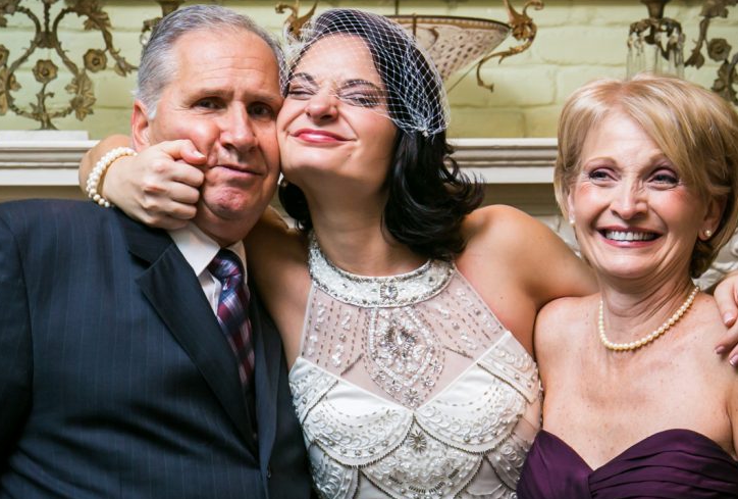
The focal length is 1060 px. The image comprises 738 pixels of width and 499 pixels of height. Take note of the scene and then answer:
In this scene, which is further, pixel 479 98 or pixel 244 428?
pixel 479 98

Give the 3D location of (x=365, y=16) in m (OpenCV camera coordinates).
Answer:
(-0.01, -0.43, 1.96)

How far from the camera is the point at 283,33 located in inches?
99.2

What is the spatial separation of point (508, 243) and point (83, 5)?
47.8 inches

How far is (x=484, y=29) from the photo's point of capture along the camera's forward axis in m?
2.48

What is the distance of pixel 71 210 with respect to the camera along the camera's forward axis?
1.76 meters

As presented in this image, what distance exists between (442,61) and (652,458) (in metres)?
1.15

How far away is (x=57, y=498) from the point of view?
160cm

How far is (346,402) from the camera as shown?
1891 mm

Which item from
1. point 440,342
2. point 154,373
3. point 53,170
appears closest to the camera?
point 154,373

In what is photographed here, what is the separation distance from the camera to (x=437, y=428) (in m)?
1.87

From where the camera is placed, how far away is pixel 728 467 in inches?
64.7

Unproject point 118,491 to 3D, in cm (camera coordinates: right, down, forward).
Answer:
(-38, 37, 159)

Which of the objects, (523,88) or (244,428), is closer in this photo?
(244,428)

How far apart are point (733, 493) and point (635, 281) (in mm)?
360

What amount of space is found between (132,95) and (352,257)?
3.55ft

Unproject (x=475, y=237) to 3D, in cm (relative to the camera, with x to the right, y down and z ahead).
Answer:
(20, -2, 204)

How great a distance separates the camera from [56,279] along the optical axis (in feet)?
5.44

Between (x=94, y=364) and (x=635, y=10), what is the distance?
184cm

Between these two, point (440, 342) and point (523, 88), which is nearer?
point (440, 342)

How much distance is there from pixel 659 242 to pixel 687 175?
0.12 metres

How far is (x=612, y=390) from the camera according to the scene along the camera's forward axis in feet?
5.86

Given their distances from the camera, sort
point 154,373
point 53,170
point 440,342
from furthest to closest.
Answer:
point 53,170
point 440,342
point 154,373
